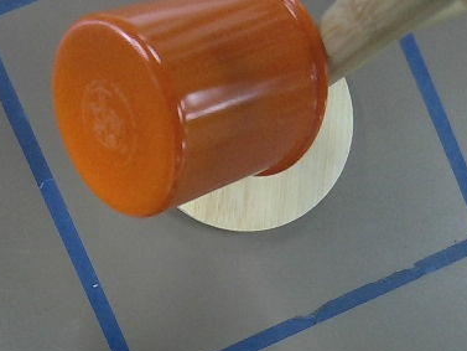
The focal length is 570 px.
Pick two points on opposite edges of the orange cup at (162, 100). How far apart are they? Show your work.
True span ≈ 9.6 cm
Opposite edges: (62, 134), (324, 47)
Span in the image = √((324 - 62)² + (134 - 47)²) = 276 px
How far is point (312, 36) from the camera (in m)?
0.192
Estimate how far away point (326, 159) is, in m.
0.338
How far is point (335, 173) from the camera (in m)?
0.339
